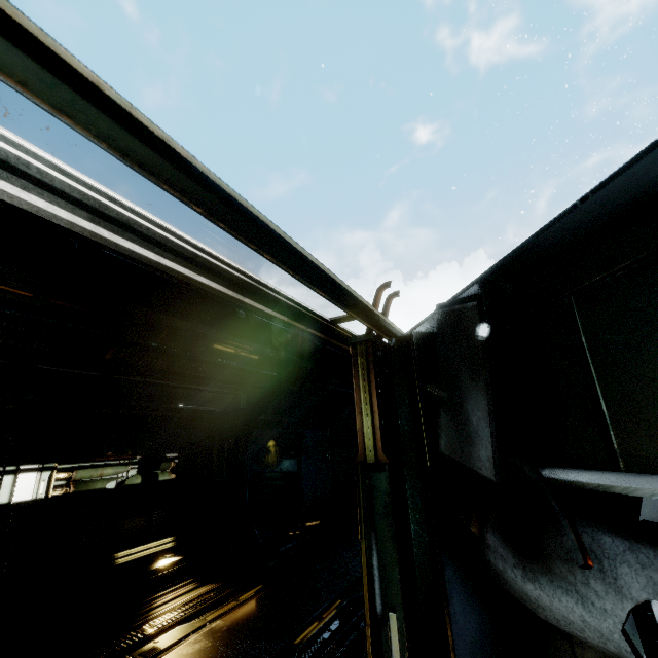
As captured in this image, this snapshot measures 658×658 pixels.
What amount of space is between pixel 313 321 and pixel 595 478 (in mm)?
3453

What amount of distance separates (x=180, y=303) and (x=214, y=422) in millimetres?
5794

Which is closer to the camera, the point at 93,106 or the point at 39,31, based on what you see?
the point at 39,31

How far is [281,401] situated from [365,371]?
9976mm

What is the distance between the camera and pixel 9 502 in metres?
6.21

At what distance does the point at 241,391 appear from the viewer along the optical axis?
29.7 ft

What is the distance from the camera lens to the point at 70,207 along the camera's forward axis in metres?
1.99

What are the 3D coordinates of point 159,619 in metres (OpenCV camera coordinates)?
(-2.79, 4.80, 5.43)

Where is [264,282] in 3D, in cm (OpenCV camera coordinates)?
(-60, -44, 307)

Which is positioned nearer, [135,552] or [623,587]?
[623,587]

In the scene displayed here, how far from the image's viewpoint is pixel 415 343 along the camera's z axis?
1650 mm

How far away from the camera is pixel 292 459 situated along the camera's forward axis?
53.1 feet

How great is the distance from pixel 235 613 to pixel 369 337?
6271 mm

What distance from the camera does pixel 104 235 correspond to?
2271 millimetres

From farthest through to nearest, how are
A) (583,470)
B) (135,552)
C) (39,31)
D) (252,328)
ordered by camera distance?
(135,552) → (252,328) → (583,470) → (39,31)

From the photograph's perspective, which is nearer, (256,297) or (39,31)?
(39,31)

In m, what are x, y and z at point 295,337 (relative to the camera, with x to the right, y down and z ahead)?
(-0.70, 0.18, 6.85)

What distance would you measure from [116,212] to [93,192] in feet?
0.57

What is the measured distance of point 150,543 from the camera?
23.7 ft

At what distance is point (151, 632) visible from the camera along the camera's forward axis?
497 cm

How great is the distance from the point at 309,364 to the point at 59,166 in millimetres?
8022

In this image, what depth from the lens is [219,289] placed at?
10.3 ft

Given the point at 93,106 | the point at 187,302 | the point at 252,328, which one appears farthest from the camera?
the point at 252,328
